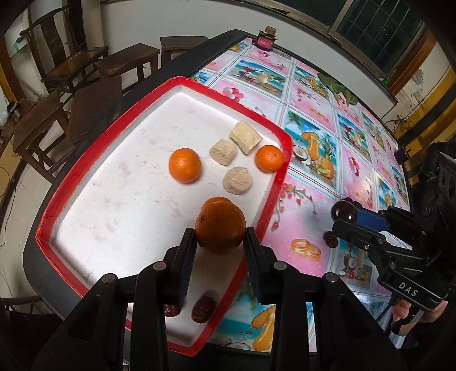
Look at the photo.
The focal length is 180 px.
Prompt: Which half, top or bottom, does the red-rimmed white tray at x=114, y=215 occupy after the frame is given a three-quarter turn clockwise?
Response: bottom

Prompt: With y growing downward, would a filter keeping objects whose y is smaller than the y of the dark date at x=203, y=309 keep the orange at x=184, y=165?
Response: yes

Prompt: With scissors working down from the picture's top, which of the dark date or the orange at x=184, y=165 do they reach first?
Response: the orange

